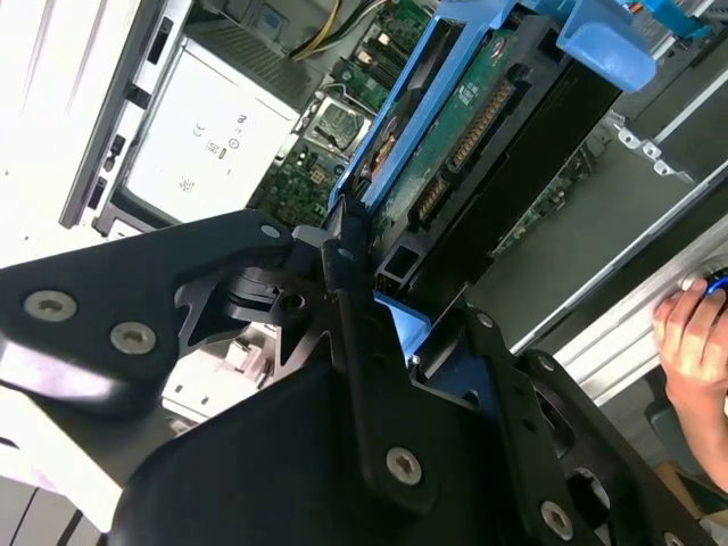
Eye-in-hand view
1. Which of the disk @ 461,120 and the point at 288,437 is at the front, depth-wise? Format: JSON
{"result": "point at 288,437"}
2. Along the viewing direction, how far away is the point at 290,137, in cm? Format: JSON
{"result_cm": 43}
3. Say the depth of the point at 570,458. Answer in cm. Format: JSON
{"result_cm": 10}
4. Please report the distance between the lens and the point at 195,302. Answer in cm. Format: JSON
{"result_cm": 9}
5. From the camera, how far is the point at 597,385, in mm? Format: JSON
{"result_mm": 609}
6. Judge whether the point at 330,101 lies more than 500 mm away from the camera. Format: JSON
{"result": false}
